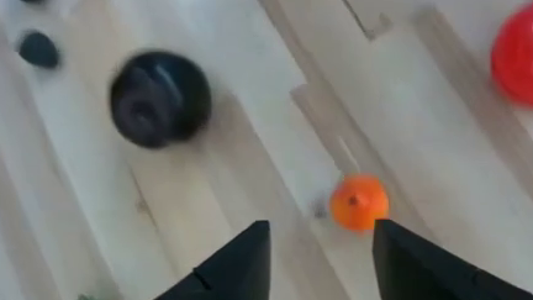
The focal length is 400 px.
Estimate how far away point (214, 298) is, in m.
0.07
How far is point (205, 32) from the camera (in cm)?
26.8
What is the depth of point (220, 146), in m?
0.26
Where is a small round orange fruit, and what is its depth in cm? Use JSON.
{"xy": [359, 199], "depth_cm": 21.5}
